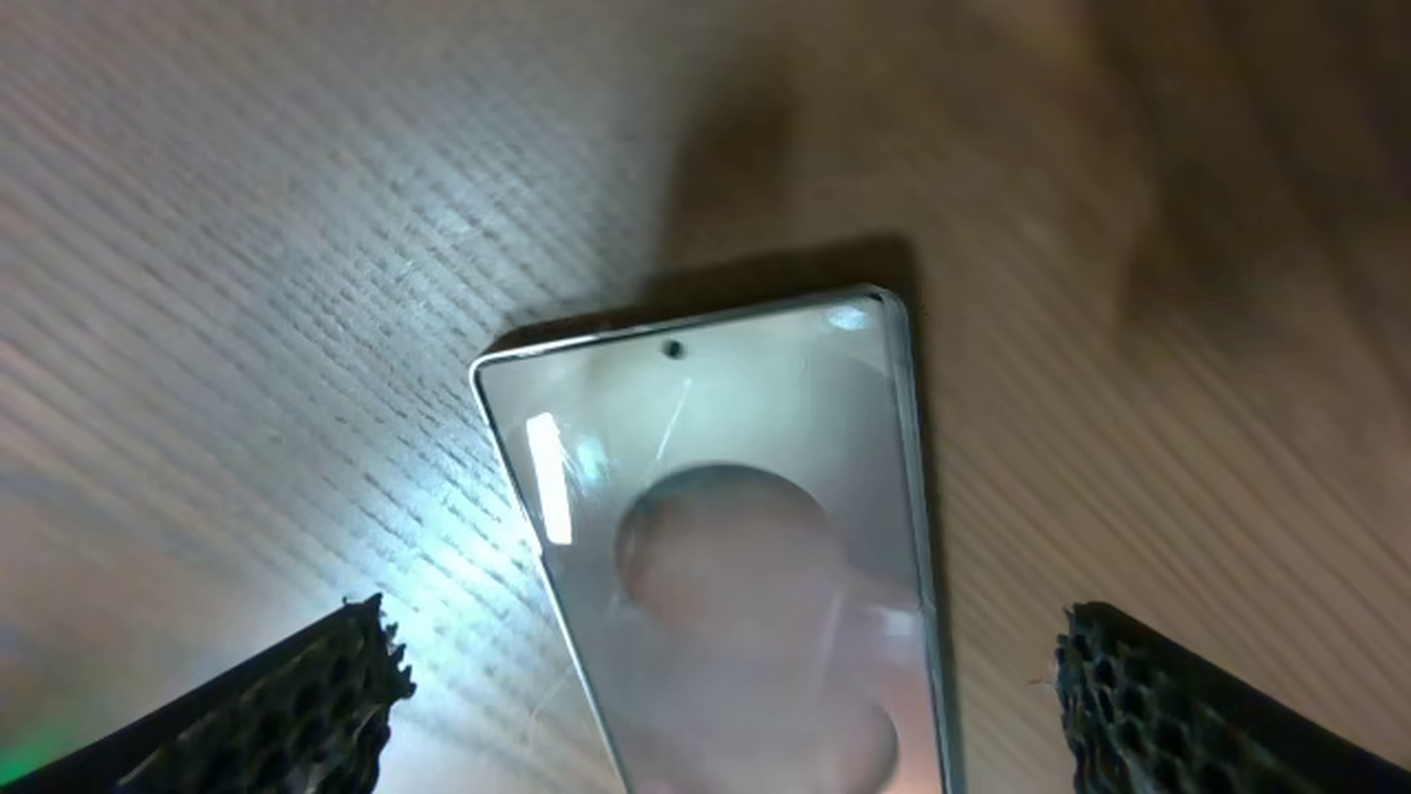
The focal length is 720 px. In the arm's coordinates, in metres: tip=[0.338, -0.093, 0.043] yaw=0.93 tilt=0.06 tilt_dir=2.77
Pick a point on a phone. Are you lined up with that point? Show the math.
Phone: at (708, 440)
Spot straight below the gripper: (710, 478)
Gap right in the image ≈ 0.000 m
Gap up in the image ≈ 0.009 m
Image right, in the arm's axes = (cos(yaw), sin(yaw)) = (cos(0.93), sin(0.93)) = (0.598, 0.802)
Image up, in the arm's axes = (-sin(yaw), cos(yaw)) = (-0.802, 0.598)
Move = gap right × image right + gap up × image up = 0.000 × (0.598, 0.802) + 0.009 × (-0.802, 0.598) = (-0.007, 0.005) m
Target = tip + move = (0.338, -0.093) + (-0.007, 0.005) = (0.331, -0.088) m
Length of the move = √((-0.007)² + 0.005²) = 0.009 m
Lined up (within 0.02 m)? 0.009 < 0.02, so yes
